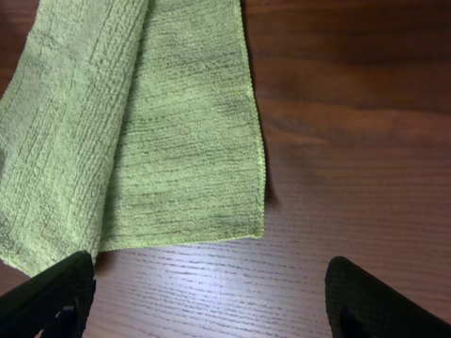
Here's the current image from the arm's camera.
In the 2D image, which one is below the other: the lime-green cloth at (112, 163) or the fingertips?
the fingertips
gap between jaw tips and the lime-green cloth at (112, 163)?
5.6 inches
